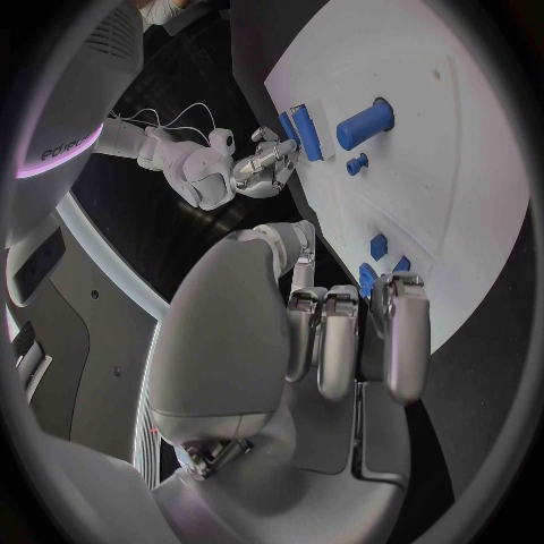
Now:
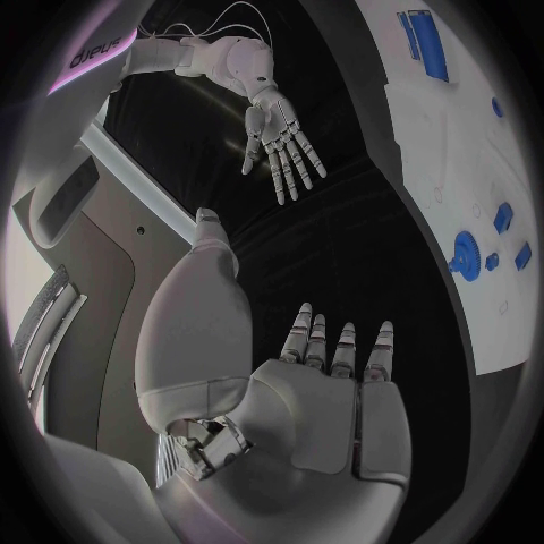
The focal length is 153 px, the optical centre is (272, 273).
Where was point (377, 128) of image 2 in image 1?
[300, 193]
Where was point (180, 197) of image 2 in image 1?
[133, 261]
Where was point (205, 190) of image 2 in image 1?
[157, 255]
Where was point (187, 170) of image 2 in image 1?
[140, 234]
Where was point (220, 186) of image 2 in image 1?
[171, 251]
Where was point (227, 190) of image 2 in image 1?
[178, 255]
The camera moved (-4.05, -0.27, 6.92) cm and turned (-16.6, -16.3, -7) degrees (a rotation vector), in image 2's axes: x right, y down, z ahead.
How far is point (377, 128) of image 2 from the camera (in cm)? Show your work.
Same point in image 1: (300, 193)
Lens distortion: too large to triangulate
Depth ≈ 28.5 cm
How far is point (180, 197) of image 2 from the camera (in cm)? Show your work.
Same point in image 1: (133, 261)
Lens distortion: too large to triangulate
Depth ≈ 129.2 cm
